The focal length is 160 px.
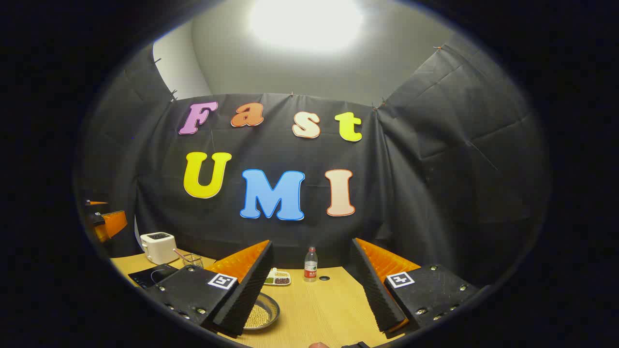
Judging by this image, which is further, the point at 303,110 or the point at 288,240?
the point at 303,110

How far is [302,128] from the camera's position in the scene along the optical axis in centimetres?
99.1

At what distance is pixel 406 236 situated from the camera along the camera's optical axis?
25.36 inches

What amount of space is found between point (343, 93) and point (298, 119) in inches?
75.59

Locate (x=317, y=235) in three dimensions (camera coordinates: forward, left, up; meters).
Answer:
(0.825, -0.040, -0.372)

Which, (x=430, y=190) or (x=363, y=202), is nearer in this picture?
(x=430, y=190)

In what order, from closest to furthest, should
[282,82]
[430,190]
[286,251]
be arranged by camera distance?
[430,190]
[286,251]
[282,82]

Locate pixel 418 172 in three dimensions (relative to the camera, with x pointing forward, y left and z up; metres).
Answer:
(0.699, -0.579, 0.030)

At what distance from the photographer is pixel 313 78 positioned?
2.071 m

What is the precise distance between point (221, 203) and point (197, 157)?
1.285ft

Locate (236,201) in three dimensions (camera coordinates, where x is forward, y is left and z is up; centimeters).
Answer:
(80.5, 42.1, -15.2)

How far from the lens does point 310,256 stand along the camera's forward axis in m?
0.638

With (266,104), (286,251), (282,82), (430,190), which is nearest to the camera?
(430,190)

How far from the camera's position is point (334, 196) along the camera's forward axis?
882 mm

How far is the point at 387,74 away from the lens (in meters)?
1.775

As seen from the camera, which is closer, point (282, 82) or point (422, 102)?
point (422, 102)

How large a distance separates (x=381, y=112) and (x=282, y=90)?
6.693 feet

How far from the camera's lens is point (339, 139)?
99.8cm

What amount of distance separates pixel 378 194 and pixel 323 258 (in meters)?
0.554

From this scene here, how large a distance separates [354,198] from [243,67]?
105.45 inches

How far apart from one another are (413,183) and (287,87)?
2.593m

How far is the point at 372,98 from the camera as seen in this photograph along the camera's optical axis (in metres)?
2.371

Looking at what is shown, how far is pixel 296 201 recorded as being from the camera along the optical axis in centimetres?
85.5
